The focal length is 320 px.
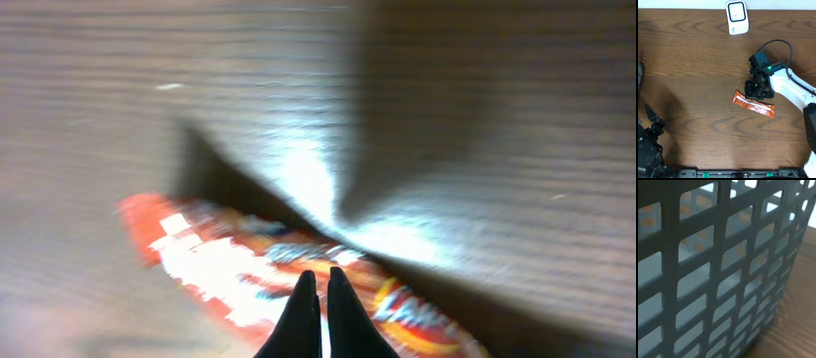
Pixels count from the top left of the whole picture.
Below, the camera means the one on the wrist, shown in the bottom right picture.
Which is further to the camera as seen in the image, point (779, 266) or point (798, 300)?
point (798, 300)

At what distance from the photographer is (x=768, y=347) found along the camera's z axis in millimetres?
382

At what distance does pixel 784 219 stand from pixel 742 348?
0.461 feet

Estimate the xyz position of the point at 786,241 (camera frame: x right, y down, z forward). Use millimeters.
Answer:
(49, -22, 262)

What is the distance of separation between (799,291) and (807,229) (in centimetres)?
21.0

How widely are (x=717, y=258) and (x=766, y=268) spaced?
7.8cm

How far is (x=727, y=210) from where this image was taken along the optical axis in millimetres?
163

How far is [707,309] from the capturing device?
0.202m

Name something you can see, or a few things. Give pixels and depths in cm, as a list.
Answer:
- basket [666,241]: 13.7 cm

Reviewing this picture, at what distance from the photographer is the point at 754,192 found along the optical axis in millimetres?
177

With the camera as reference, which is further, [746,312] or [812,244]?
[812,244]

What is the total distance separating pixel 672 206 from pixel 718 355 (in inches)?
6.65

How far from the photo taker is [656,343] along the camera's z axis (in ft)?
0.574

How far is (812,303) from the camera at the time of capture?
0.456 metres

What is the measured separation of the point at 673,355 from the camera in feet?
0.639

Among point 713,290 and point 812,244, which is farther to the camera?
point 812,244

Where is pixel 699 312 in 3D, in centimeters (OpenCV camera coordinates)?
(-1.6, 2.7, 19.6)

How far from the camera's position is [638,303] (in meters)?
0.142
